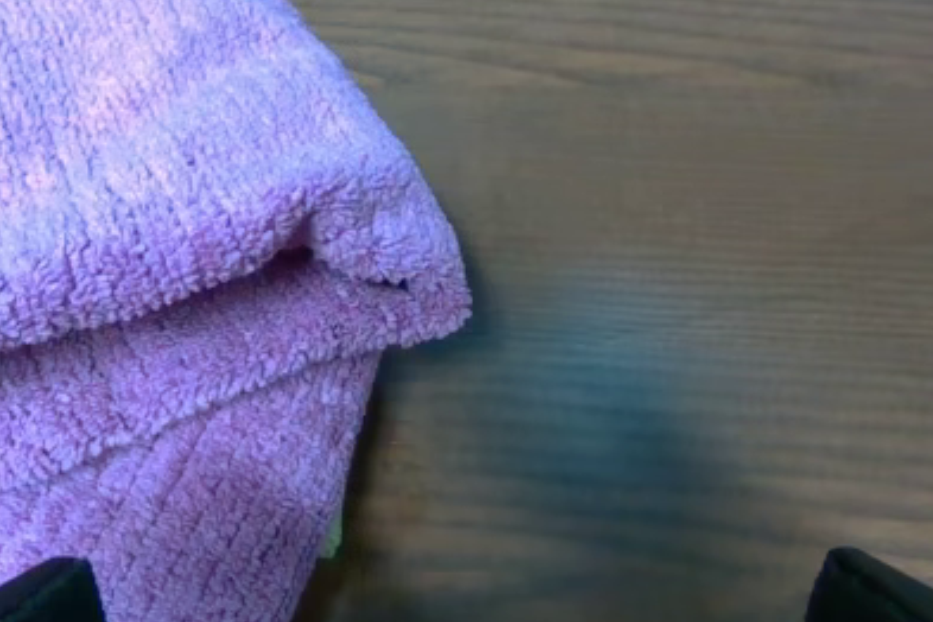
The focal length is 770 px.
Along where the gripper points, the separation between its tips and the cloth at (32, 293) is 0.061 metres.
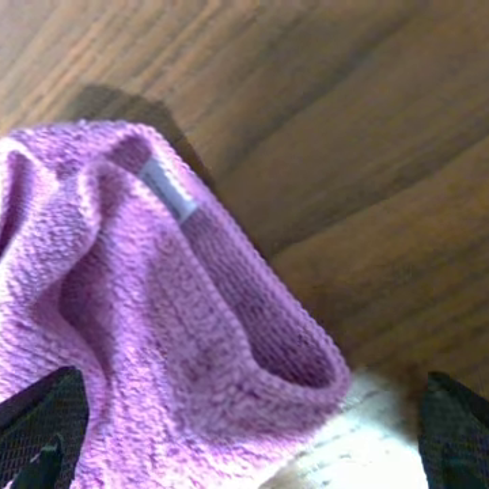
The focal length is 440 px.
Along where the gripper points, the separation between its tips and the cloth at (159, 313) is 0.018 metres.
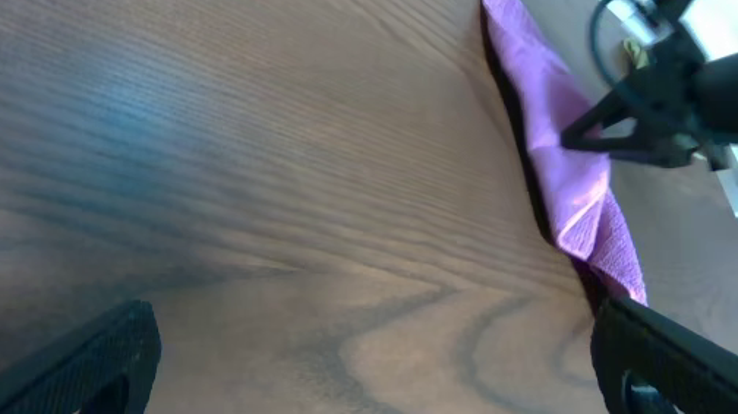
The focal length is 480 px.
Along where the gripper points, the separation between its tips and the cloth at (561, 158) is 0.272 metres.
